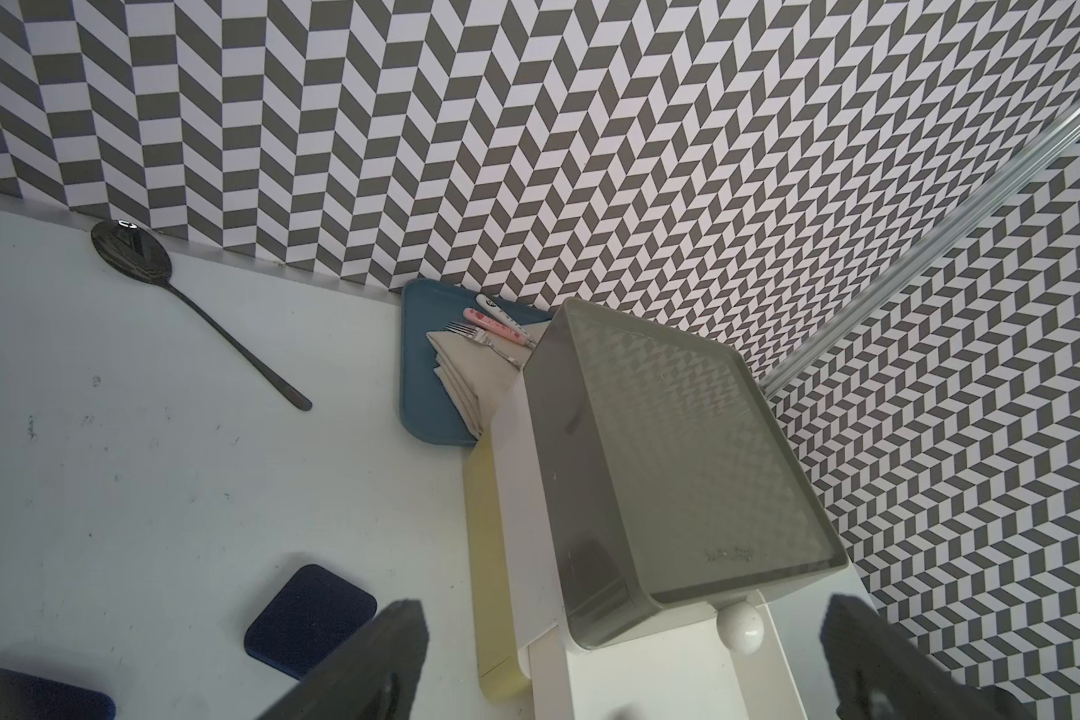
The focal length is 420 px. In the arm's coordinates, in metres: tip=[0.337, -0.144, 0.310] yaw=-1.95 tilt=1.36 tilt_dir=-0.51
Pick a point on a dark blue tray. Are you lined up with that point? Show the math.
Dark blue tray: at (428, 382)
Spot straight below the gripper: below the image
Gap right in the image ≈ -0.048 m
Gap up in the image ≈ 0.283 m
Image right, in the arm's axes = (cos(yaw), sin(yaw)) = (cos(-1.95), sin(-1.95)) = (-0.370, -0.929)
Image up, in the arm's axes = (-sin(yaw), cos(yaw)) = (0.929, -0.370)
Move = gap right × image right + gap up × image up = -0.048 × (-0.370, -0.929) + 0.283 × (0.929, -0.370) = (0.281, -0.060) m
New position = tip + move = (0.337, -0.144) + (0.281, -0.060) = (0.618, -0.204) m
Length of the move = √(0.281² + (-0.060)²) = 0.287 m
Lined up (within 0.02 m)? 0.287 ≥ 0.02, so no
